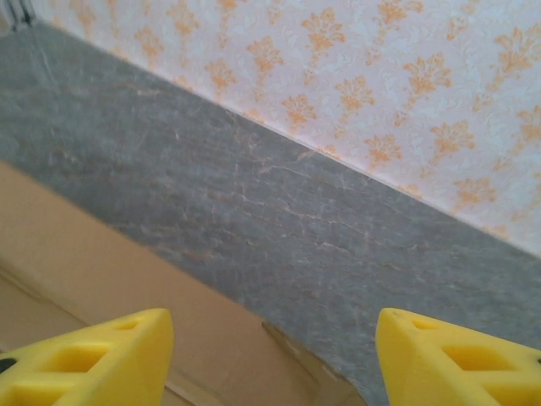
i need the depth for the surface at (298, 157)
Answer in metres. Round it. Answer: Around 0.50 m.
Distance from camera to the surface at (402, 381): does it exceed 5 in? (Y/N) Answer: N
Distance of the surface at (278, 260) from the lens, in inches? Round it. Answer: 15 in from the camera.
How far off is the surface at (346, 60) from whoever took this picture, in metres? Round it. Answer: I'd say 0.43 m.
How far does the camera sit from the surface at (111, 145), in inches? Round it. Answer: Looks like 18 in.
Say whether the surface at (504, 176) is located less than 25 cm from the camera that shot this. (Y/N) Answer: N
